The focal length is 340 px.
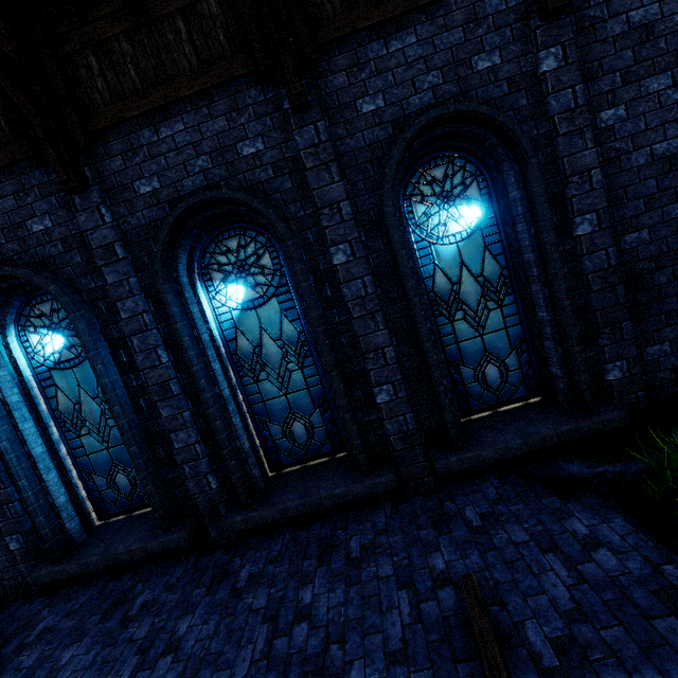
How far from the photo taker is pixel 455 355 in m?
4.96

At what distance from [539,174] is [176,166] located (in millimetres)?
4428

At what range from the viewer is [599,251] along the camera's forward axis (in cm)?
424

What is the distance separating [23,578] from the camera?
5320mm

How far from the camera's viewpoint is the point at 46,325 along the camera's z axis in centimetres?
510

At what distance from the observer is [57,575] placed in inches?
191

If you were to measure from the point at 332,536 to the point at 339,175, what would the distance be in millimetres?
4707

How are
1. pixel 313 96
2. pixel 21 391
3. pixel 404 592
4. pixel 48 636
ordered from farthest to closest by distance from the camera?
pixel 21 391 > pixel 48 636 > pixel 313 96 > pixel 404 592

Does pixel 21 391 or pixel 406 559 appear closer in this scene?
pixel 406 559

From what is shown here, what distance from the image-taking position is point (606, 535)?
3.36m

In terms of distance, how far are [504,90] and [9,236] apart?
6.61 meters

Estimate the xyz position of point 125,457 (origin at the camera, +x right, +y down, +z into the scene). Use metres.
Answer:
(-3.38, 1.87, 5.38)

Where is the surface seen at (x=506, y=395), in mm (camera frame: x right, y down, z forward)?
(2486, 839, 5020)

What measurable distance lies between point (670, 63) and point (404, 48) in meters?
3.11

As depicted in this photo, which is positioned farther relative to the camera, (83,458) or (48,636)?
(83,458)

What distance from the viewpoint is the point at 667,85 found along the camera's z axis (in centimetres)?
400

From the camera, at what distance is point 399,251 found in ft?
13.5

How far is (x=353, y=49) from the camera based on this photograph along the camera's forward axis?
405 cm

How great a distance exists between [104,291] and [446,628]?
546 cm

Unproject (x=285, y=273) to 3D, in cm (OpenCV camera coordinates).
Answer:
(-77, -93, 486)

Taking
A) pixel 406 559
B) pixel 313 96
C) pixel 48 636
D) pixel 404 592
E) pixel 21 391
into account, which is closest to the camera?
pixel 404 592

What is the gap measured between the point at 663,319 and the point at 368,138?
4.46 metres

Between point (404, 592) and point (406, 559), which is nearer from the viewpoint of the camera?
point (404, 592)
